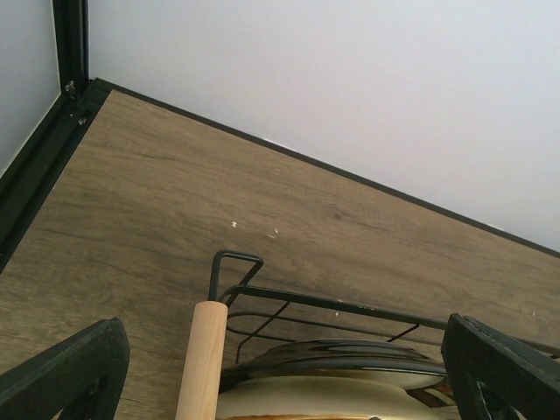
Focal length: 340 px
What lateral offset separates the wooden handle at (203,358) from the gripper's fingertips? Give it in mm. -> left 41 millimeters
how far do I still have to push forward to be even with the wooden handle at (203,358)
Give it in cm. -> approximately 5.4 centimeters
